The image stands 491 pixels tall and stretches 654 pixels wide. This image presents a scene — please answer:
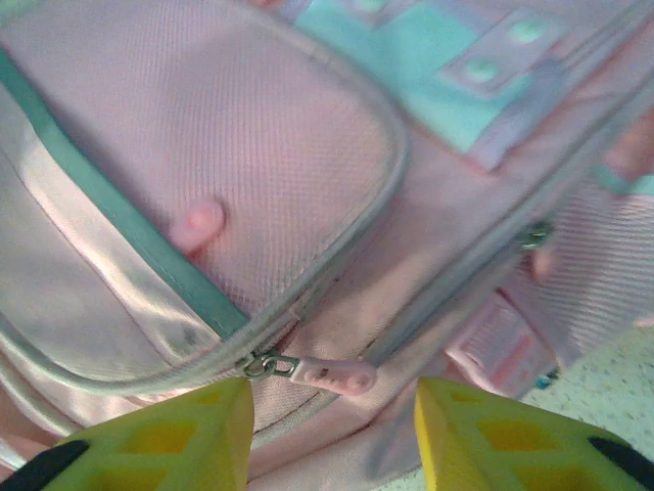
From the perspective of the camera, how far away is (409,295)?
0.146m

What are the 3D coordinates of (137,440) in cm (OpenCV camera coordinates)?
(-3.3, 3.3, 6.8)

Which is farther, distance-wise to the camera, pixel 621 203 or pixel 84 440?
pixel 621 203

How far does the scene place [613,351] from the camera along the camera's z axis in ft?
0.700

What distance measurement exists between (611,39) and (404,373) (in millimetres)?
169

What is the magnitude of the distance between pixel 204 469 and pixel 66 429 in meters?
0.118

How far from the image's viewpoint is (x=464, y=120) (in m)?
0.157

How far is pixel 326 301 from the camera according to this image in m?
0.147

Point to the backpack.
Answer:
(255, 133)

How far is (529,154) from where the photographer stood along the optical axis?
6.17 inches

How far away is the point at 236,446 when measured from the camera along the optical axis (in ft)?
0.250

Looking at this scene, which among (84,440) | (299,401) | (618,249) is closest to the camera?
(84,440)

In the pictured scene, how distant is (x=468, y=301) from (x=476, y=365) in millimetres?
25

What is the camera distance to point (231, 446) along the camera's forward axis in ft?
0.239

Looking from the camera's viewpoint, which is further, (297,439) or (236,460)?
(297,439)

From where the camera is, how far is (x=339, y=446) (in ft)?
0.497

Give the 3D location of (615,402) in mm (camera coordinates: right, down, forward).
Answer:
(150, 80, 207)

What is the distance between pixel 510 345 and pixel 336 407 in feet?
0.242
